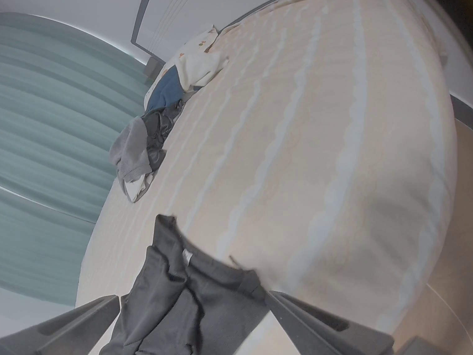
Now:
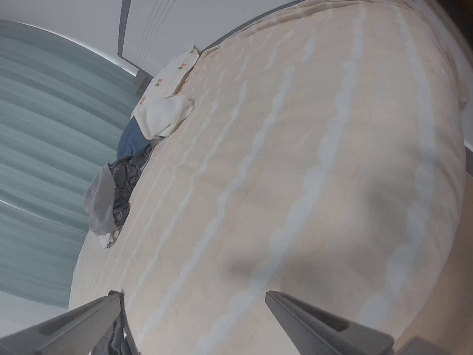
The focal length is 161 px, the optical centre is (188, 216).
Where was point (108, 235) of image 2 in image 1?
[141, 179]
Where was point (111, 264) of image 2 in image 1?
[145, 209]
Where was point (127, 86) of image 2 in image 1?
[137, 75]
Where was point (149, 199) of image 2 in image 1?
[197, 126]
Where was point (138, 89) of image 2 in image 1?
[148, 78]
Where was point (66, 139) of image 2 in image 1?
[76, 125]
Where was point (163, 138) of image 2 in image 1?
[198, 88]
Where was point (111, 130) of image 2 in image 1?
[122, 116]
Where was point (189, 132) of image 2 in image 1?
[233, 70]
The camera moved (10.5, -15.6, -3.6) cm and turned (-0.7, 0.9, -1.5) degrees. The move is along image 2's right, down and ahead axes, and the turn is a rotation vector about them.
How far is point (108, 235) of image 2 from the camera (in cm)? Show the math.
Same point in image 1: (141, 179)
Lens distortion: too large to triangulate
Estimated depth ≈ 42.7 cm
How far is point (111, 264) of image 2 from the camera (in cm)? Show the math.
Same point in image 1: (145, 209)
Lens distortion: too large to triangulate
Estimated depth ≈ 41.0 cm
